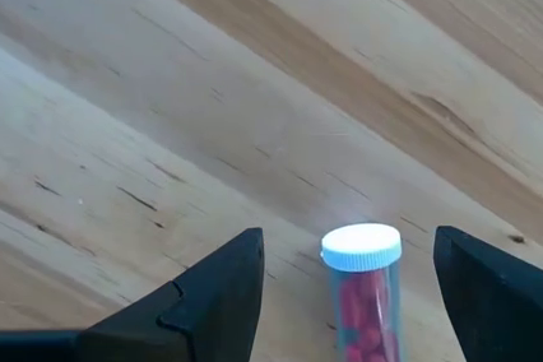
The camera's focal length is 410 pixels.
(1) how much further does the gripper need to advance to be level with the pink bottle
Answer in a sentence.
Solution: For the fingertips to be even with the pink bottle, the arm must advance 8 mm.
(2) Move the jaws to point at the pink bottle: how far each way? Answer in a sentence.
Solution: The in-plane displacement between the gripper axis and the pink bottle amounts to 3 mm right and 30 mm down.
